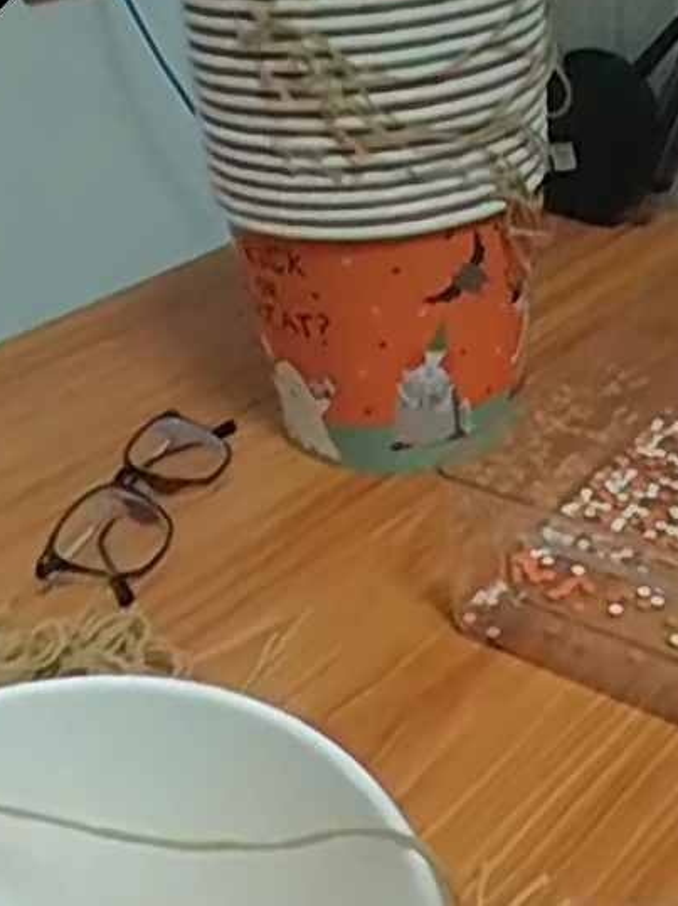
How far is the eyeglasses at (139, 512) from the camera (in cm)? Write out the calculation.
Endpoints: (171, 409), (51, 580)
Physical span: about 10.1 cm
Span in pixels = sqrt((171 - 51)^2 + (580 - 409)^2) = 209 px
Focal length: about 1190 px
Depth = focal length * physical span / span in pixels = 1190 * 10.1 / 209 = 57.5 cm
